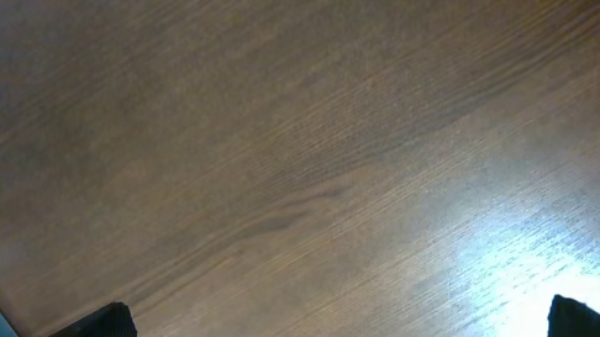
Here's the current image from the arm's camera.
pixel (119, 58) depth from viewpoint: 13.0 in.
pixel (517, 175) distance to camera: 12.4 in.
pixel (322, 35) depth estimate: 12.6 in.
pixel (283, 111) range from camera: 12.8 in.
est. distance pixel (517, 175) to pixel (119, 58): 13.2 in.
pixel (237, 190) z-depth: 12.9 in.
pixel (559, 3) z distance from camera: 12.2 in.
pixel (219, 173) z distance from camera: 12.9 in.
